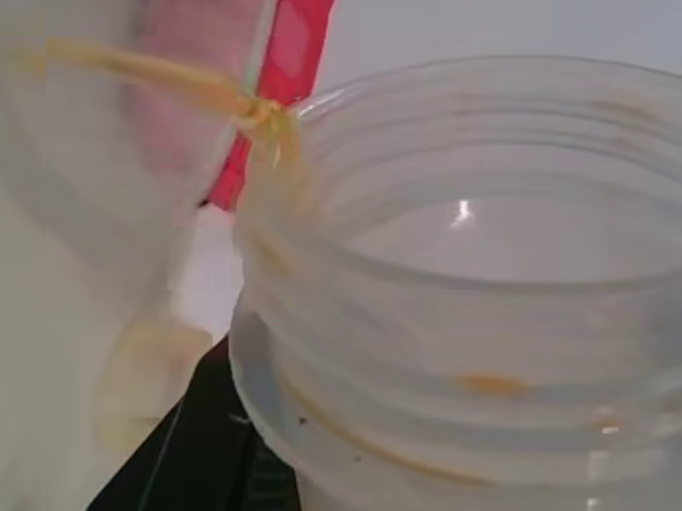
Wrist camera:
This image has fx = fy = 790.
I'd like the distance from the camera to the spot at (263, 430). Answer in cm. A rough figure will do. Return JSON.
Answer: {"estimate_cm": 7}
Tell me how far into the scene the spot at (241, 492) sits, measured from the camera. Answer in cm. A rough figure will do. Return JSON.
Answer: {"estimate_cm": 6}
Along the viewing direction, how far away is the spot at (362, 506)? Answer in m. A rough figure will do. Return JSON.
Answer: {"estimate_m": 0.07}
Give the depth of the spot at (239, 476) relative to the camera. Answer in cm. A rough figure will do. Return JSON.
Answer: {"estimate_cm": 6}
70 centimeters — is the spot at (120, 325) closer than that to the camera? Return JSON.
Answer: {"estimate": true}
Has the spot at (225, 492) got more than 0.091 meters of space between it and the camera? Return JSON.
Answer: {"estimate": false}
